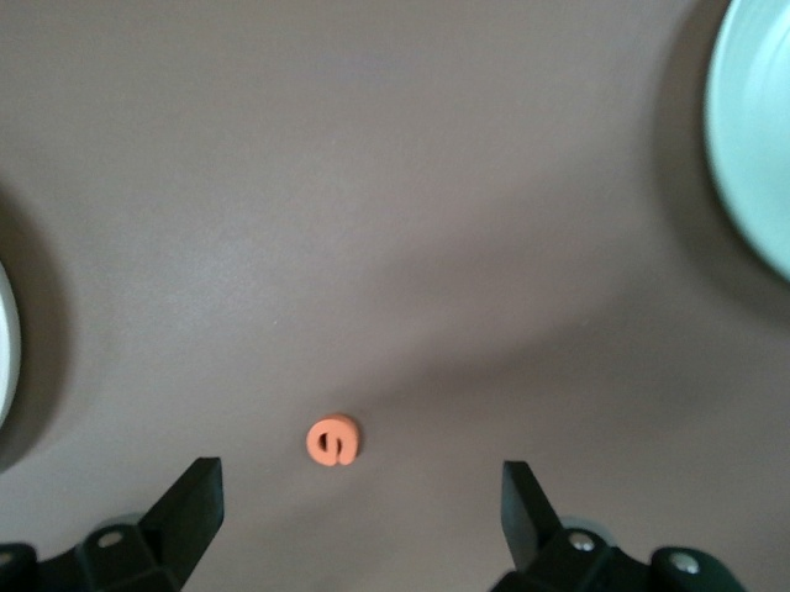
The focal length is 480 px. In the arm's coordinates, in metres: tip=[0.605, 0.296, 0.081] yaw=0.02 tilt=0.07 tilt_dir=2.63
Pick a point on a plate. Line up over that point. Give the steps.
Plate: at (747, 95)
Where the gripper would land: (385, 399)
Gap right in the picture ~ 0.169 m
Gap up in the picture ~ 0.145 m
Picture right, in the arm's axes = (cos(yaw), sin(yaw)) = (cos(0.02), sin(0.02)) = (1.000, 0.020)
Picture up, in the arm's axes = (-sin(yaw), cos(yaw)) = (-0.020, 1.000)
Move = gap right * picture right + gap up * picture up = 0.169 * (1.000, 0.020) + 0.145 * (-0.020, 1.000) = (0.166, 0.148) m
Target = tip + move = (0.605, 0.296) + (0.166, 0.148) = (0.771, 0.444) m
Distance to move = sqrt(0.166**2 + 0.148**2) = 0.222 m
Lined up already (within 0.02 m)? 0.222 >= 0.02, so no
